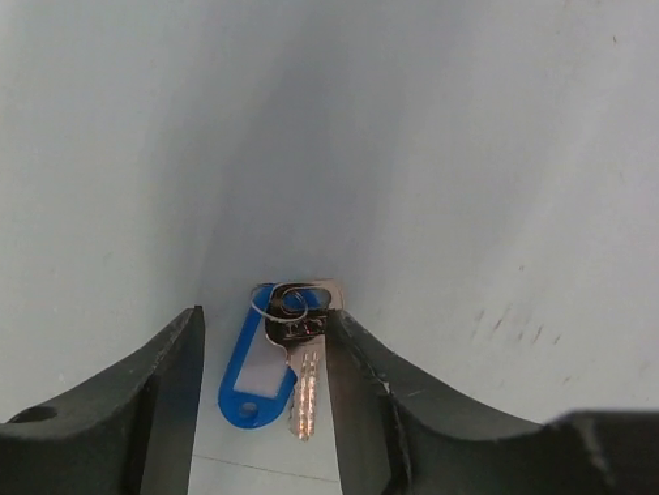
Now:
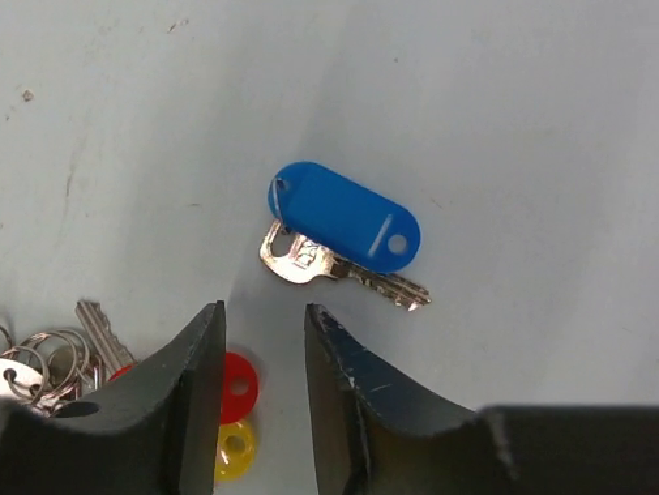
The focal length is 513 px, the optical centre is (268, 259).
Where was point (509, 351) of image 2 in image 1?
out of view
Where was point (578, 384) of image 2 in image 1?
out of view
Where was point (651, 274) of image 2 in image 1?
out of view
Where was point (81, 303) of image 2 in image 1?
out of view
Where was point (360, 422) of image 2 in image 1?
on the gripper
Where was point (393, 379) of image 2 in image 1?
on the gripper
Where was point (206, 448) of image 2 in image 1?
on the gripper
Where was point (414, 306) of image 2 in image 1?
out of view
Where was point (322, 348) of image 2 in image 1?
on the gripper
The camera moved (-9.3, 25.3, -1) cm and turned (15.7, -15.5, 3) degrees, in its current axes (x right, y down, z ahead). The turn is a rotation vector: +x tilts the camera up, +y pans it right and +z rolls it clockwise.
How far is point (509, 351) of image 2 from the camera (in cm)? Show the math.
Same point in image 1: out of view, so can't triangulate
Depth by eye ≈ 14.8 cm
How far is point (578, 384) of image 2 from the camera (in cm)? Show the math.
Same point in image 1: out of view, so can't triangulate
Depth by eye ≈ 14.4 cm
